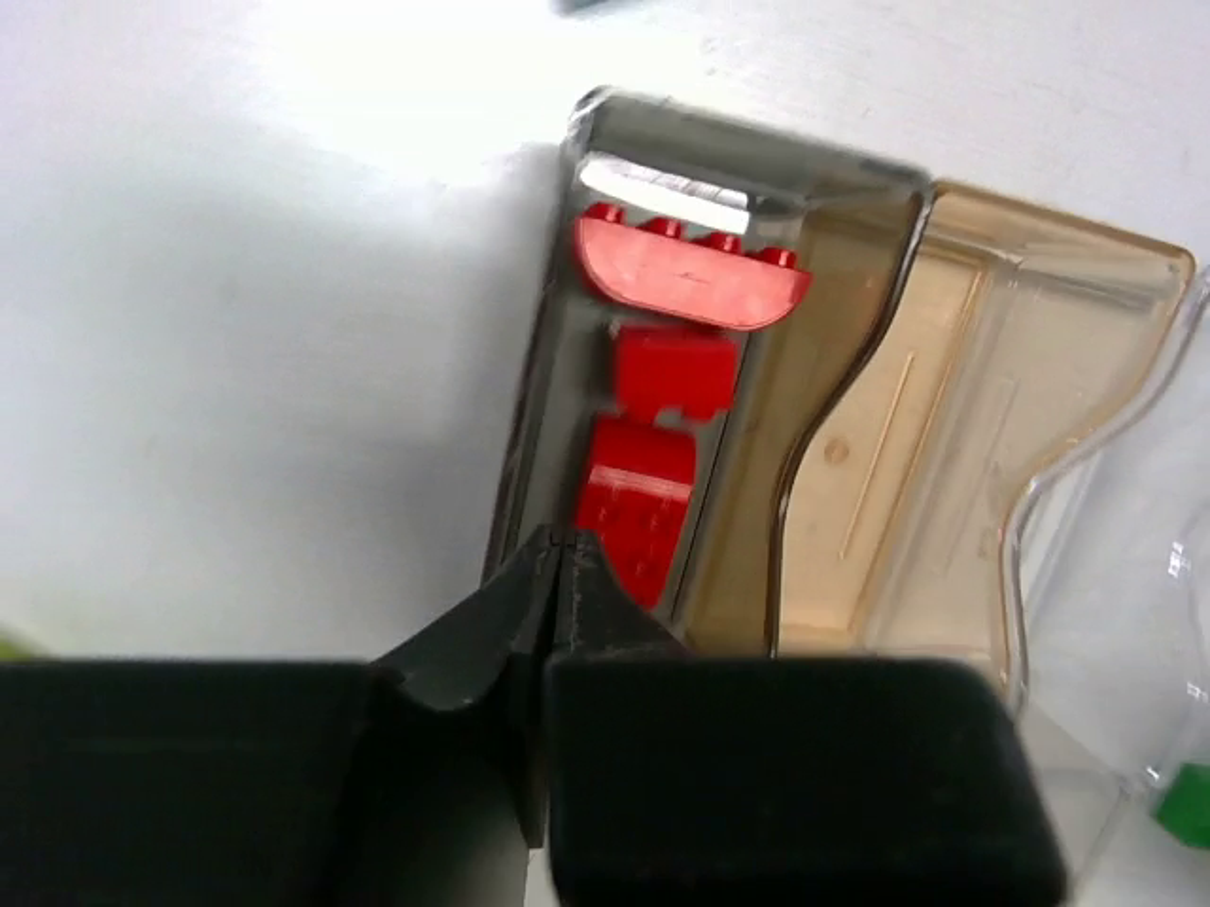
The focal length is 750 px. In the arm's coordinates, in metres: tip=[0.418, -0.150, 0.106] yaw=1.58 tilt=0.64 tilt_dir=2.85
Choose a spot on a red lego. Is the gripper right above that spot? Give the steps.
Red lego: pixel (649, 269)
Going straight down, the gripper lands at: (514, 436)
Error right in the picture ~ 0.031 m
Error up in the picture ~ 0.052 m
Picture right, in the arm's axes = (cos(yaw), sin(yaw)) = (cos(1.58), sin(1.58)) = (-0.009, 1.000)
Picture up, in the arm's axes = (-sin(yaw), cos(yaw)) = (-1.000, -0.009)
Move = error right * picture right + error up * picture up = 0.031 * (-0.009, 1.000) + 0.052 * (-1.000, -0.009) = (-0.052, 0.031) m
Target = tip + move = (0.418, -0.150) + (-0.052, 0.031) = (0.366, -0.119) m
Distance to move = sqrt((-0.052)**2 + 0.031**2) = 0.061 m
Lined up (within 0.02 m)? 0.061 >= 0.02, so no
